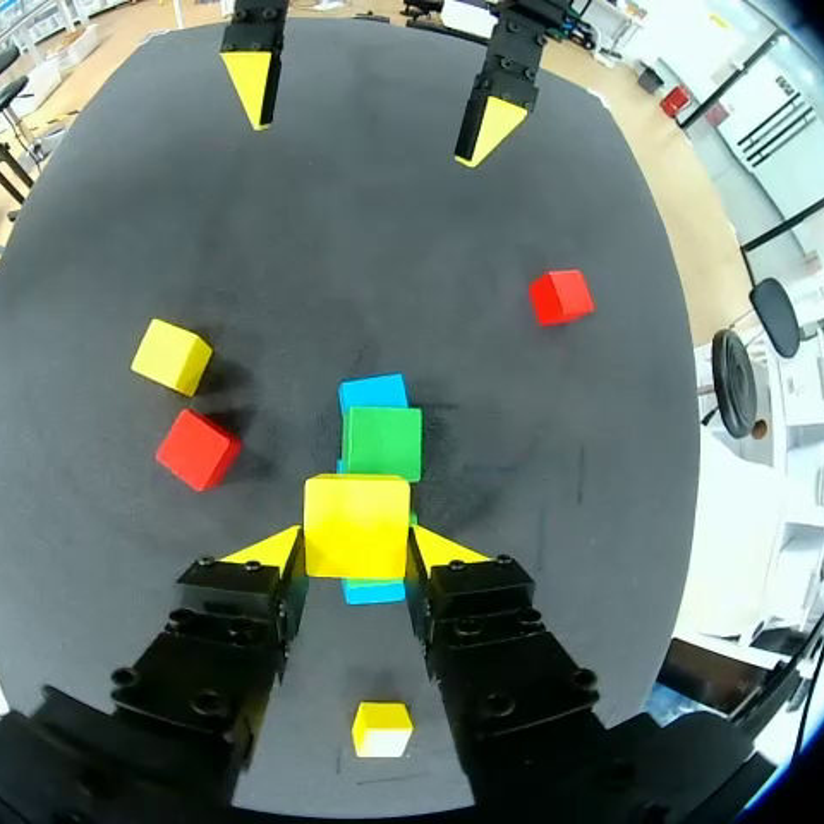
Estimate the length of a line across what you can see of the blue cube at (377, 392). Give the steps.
Real size ≈ 3.2 cm
Endpoints: (340, 397), (405, 389)
Apparent size = sqrt((405 - 340)^2 + (397 - 389)^2) = 65 px
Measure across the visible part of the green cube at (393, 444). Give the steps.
Real size ≈ 3.1 cm
Endpoints: (344, 444), (421, 444)
Apparent size = 421 - 344 = 77 px
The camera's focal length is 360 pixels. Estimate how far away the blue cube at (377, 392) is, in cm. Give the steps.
Depth = focal length * real size / apparent size = 360 * 3.2 / 65 = 17.7 cm
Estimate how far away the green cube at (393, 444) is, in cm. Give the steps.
Depth = focal length * real size / apparent size = 360 * 3.1 / 77 = 14.5 cm
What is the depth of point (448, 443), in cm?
20.9
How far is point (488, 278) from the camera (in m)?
0.23
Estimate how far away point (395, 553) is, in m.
0.09
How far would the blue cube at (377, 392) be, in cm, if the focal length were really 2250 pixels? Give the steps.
Depth = focal length * real size / apparent size = 2250 * 3.2 / 65 = 110.8 cm
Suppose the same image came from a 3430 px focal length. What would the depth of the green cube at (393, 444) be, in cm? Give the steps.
Depth = focal length * real size / apparent size = 3430 * 3.1 / 77 = 138.1 cm
